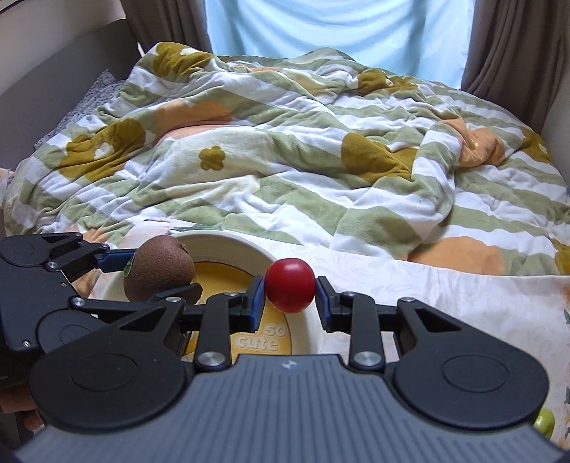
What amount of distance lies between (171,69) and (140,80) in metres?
0.13

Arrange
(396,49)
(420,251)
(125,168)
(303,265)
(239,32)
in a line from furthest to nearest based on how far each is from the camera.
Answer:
(239,32)
(396,49)
(125,168)
(420,251)
(303,265)

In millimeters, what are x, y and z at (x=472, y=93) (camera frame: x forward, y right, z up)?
(882, 832, 566)

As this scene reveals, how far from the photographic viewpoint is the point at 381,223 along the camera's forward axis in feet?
1.30

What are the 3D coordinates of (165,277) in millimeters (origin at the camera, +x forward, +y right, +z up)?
(162, -82, -39)

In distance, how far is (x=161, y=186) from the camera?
22.07 inches

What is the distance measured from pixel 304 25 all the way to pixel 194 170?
95.4 cm

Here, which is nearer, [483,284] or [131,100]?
[483,284]

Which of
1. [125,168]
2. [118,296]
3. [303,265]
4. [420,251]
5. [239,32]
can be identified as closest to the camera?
[303,265]

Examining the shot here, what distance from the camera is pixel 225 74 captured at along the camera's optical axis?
65.8cm

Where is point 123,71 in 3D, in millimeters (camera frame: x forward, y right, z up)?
(1001, -833, 746)

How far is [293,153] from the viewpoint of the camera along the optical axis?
0.57 metres

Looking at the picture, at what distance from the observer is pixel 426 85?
0.79 m

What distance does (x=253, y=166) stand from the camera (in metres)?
0.57

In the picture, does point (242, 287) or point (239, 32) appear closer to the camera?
point (242, 287)

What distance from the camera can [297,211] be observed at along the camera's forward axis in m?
0.48

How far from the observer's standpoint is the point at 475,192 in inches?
20.35

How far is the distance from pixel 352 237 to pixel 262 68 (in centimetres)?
62.6

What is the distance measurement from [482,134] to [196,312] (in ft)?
2.70

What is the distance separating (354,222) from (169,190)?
408mm

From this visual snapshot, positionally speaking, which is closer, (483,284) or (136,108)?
(483,284)

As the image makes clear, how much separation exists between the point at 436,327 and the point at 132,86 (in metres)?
1.02

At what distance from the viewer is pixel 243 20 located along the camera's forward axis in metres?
1.04
